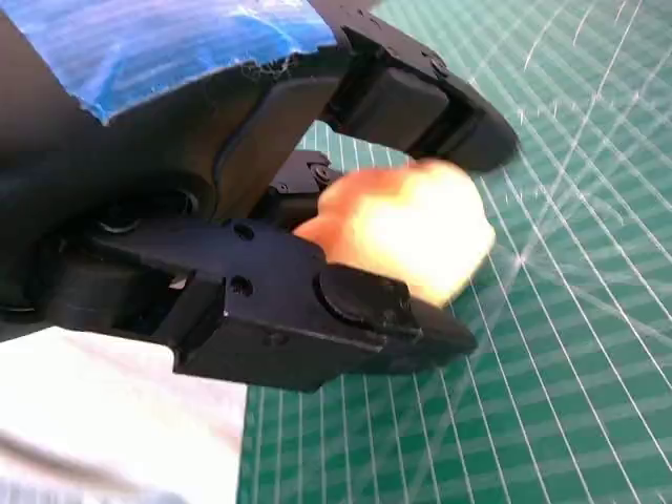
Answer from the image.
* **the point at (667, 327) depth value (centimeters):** 11
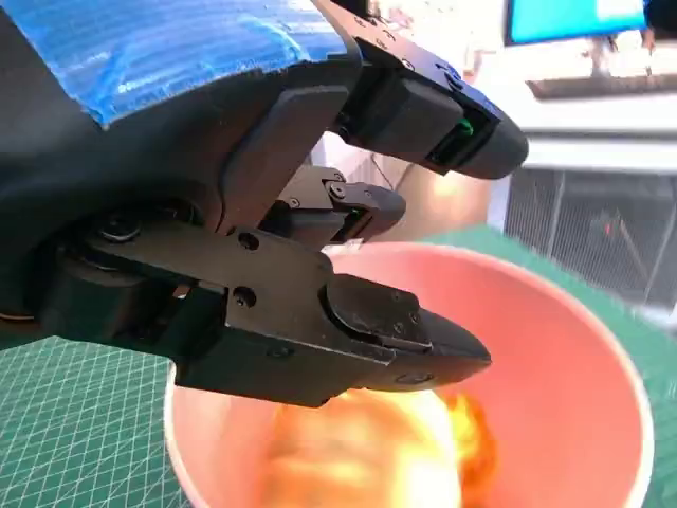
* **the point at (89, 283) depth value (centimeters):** 5
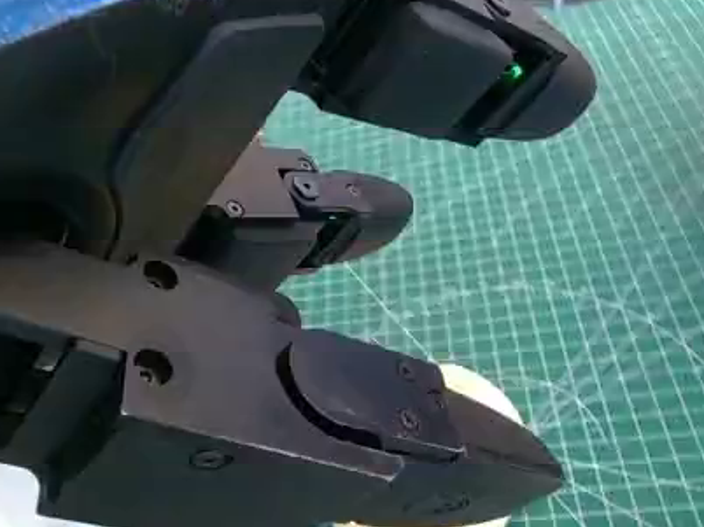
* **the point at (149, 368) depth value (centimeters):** 7
